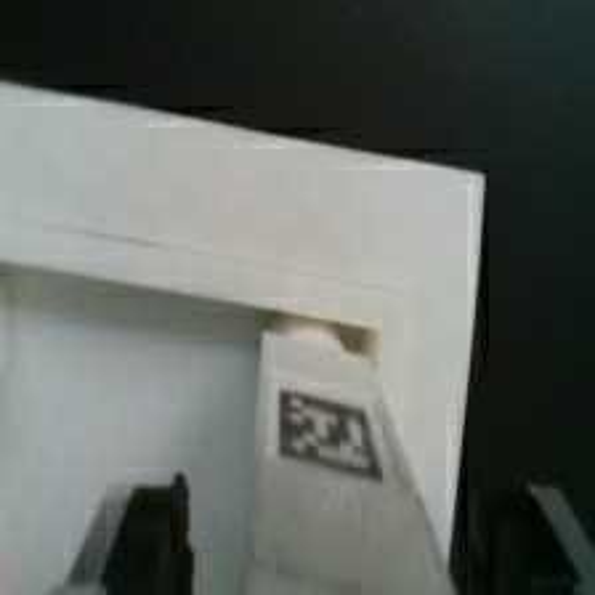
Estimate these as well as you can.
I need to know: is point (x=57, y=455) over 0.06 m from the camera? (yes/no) Yes
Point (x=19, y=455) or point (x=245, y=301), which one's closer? point (x=245, y=301)
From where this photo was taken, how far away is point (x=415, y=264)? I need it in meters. 0.118
